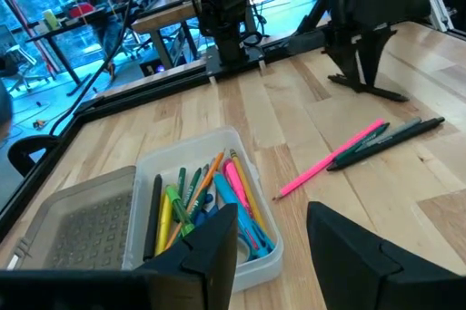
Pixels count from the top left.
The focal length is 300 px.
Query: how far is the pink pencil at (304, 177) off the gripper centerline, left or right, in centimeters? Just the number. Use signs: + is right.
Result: 5.1
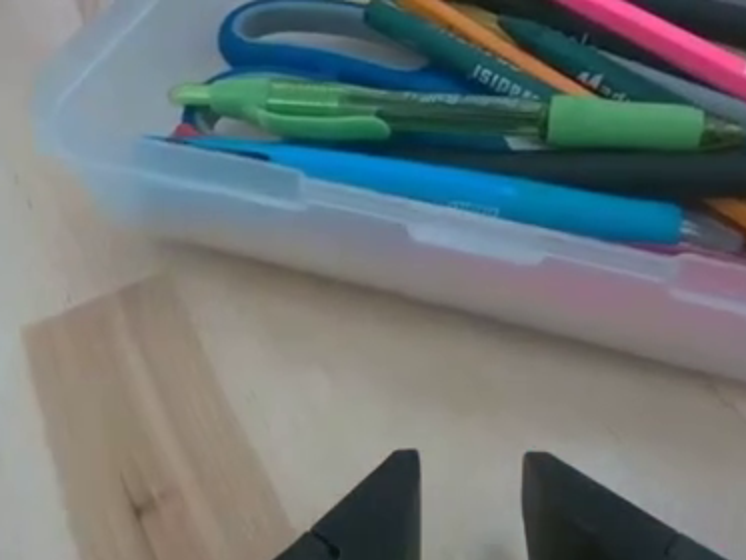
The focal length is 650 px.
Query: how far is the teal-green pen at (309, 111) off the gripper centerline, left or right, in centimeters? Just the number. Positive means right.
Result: -3.6
